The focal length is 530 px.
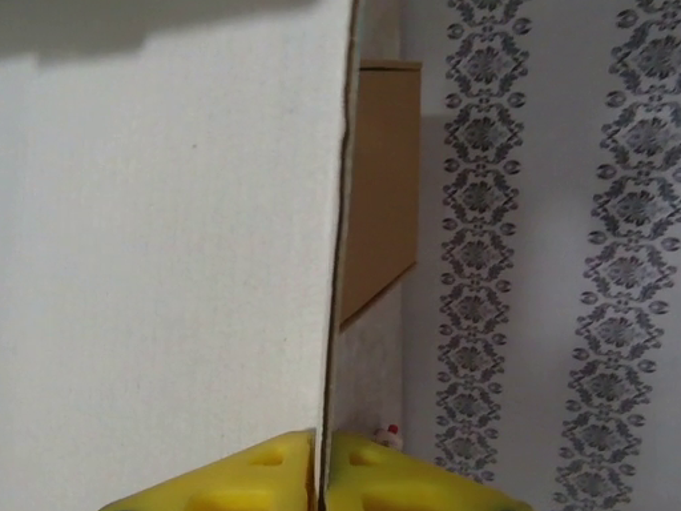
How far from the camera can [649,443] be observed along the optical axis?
1.698 ft

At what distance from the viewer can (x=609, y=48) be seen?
1.402 feet

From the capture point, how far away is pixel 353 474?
7.4cm

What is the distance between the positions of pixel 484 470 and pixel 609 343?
21.5cm

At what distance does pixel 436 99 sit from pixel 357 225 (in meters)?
0.242

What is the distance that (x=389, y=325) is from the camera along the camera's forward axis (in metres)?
0.530

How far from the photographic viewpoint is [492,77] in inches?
18.51

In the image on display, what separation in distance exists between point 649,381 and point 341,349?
0.297 meters

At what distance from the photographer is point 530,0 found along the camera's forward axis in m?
0.439

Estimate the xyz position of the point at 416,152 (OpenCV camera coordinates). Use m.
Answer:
(0.055, -0.074, 0.382)

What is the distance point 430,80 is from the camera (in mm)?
492

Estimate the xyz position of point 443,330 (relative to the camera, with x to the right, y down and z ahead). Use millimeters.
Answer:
(111, 82, 574)

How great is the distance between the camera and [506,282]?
0.527m

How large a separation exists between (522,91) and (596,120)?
66 millimetres

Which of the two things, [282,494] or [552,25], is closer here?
[282,494]

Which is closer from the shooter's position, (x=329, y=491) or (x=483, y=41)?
(x=329, y=491)

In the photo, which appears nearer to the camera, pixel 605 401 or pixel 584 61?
pixel 584 61
